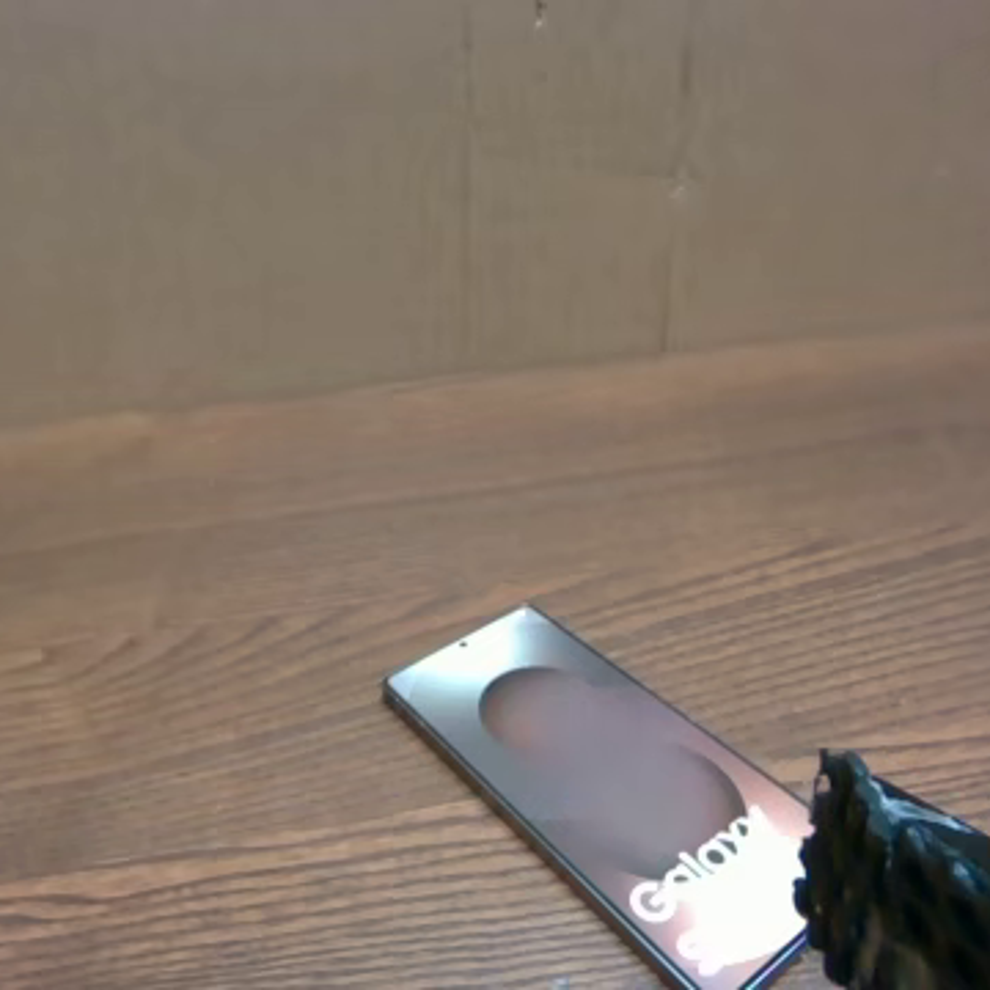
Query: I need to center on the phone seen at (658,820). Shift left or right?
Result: From what I can see, right.
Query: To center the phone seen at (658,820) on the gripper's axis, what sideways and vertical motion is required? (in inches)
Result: Go 3.3 inches right and 5.8 inches down.
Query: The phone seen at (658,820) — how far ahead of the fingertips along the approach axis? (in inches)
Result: Around 5.5 inches to go.
